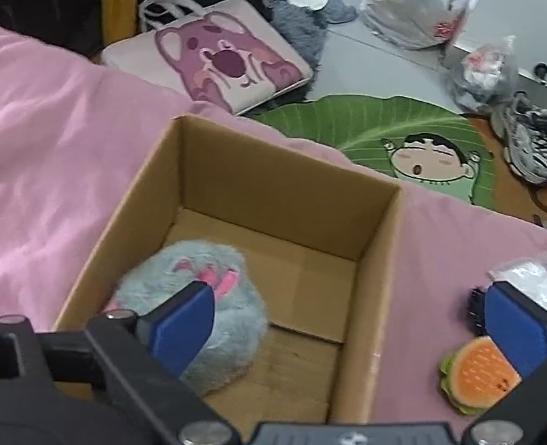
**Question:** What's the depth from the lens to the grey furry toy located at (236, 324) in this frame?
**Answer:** Depth: 10.4 in.

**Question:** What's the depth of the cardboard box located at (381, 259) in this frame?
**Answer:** Depth: 11.1 in.

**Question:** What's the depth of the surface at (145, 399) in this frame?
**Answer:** Depth: 2.9 in.

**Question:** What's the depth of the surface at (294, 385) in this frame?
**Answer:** Depth: 12.1 in.

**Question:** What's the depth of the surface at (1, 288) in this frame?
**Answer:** Depth: 12.3 in.

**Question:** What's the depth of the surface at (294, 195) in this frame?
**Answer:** Depth: 12.7 in.

